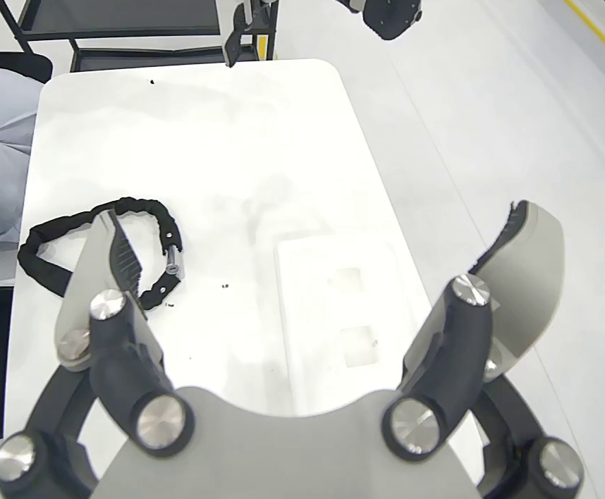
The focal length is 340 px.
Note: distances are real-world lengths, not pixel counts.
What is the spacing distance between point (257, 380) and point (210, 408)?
0.447m

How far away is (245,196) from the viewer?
0.567m

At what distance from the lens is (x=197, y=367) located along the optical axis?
0.480 m

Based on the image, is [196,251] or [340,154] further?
[340,154]

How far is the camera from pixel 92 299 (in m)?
0.090

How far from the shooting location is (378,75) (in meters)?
1.513

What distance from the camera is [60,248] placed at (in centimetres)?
49.5

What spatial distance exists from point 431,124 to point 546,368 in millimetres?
1049

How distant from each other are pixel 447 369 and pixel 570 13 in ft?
10.572

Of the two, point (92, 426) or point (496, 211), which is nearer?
point (92, 426)

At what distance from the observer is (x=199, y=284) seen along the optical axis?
0.513m

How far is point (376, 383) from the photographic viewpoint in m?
0.483

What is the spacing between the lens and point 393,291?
52.3 cm

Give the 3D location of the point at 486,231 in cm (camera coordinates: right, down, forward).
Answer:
(73.0, -6.9, 133.7)

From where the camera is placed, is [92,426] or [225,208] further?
[225,208]

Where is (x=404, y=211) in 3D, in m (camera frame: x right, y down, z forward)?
(0.388, -0.146, 1.300)

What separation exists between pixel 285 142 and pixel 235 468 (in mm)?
597

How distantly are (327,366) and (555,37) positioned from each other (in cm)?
262.8

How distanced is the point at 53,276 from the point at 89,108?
316 mm

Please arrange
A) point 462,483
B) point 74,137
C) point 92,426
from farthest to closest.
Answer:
point 74,137, point 92,426, point 462,483

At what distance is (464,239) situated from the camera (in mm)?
1307

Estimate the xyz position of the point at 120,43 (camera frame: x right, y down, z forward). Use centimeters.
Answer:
(-81.1, -89.5, 132.1)

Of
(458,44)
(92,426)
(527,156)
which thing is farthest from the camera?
(458,44)
